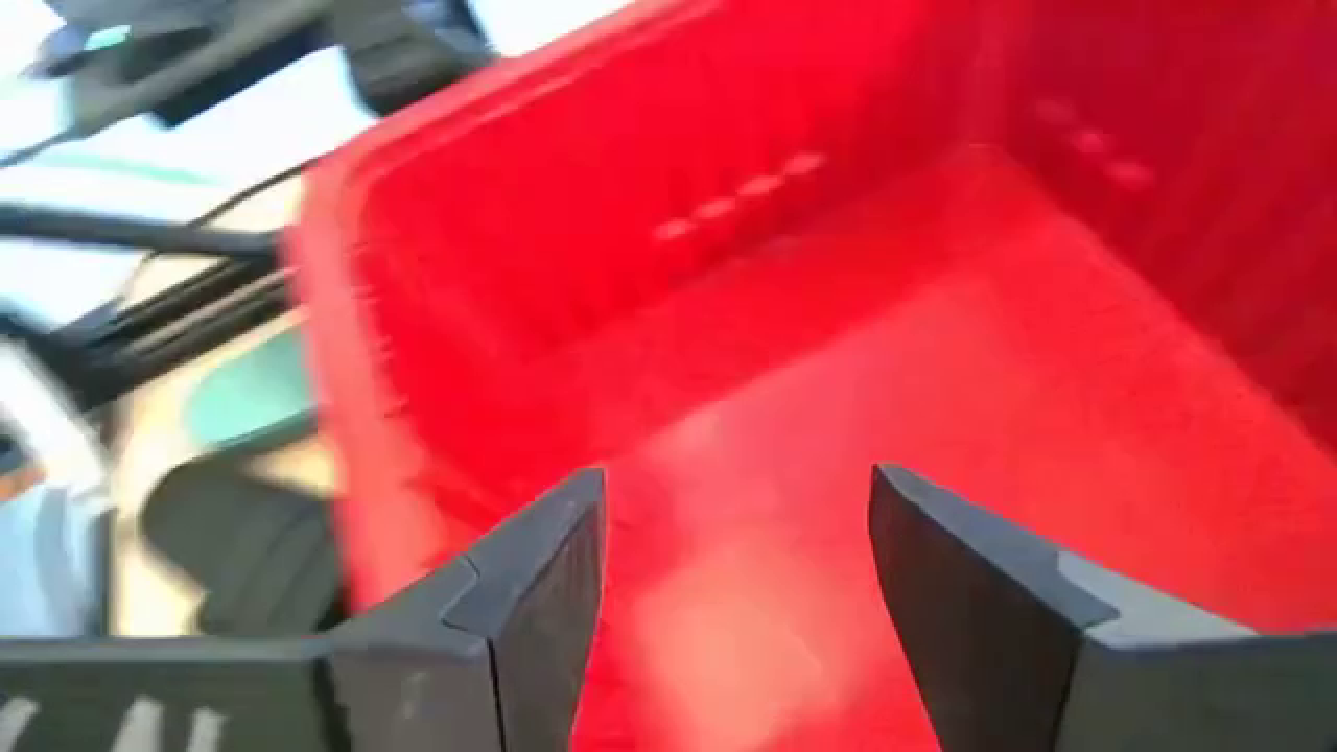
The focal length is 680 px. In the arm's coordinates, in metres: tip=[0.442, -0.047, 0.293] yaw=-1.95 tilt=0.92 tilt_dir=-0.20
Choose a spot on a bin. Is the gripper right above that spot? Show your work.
Bin: pixel (778, 243)
Where the gripper would land: (831, 696)
Offset right in the image ≈ -0.004 m
Offset up in the image ≈ 0.292 m
Image right, in the arm's axes = (cos(yaw), sin(yaw)) = (cos(-1.95), sin(-1.95)) = (-0.370, -0.929)
Image up, in the arm's axes = (-sin(yaw), cos(yaw)) = (0.929, -0.370)
Move = offset right × image right + offset up × image up = -0.004 × (-0.370, -0.929) + 0.292 × (0.929, -0.370) = (0.273, -0.104) m
New position = tip + move = (0.442, -0.047) + (0.273, -0.104) = (0.715, -0.151) m
Length of the move = √(0.273² + (-0.104)²) = 0.292 m
Lined up (within 0.02 m)? 0.292 ≥ 0.02, so no
